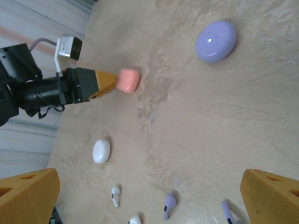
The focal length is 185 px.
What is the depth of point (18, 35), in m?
0.663
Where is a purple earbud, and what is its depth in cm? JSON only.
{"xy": [169, 205], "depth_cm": 21.4}
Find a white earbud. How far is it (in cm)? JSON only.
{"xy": [115, 195], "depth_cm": 30.6}
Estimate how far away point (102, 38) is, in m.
0.563
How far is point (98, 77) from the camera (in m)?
0.330
